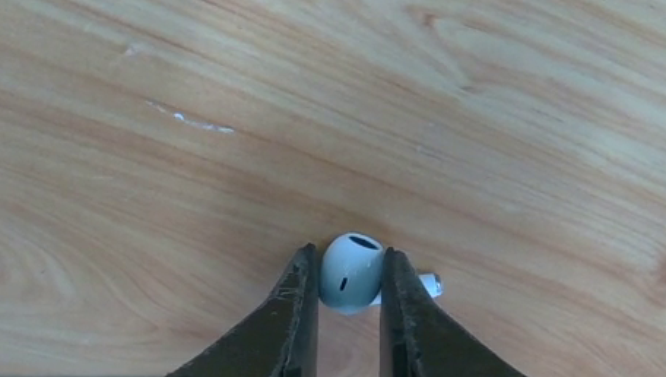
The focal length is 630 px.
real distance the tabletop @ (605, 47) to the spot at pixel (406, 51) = 45 millimeters
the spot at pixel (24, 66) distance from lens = 127 millimeters
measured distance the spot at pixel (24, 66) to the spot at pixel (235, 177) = 48 millimeters
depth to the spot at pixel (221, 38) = 129 millimeters
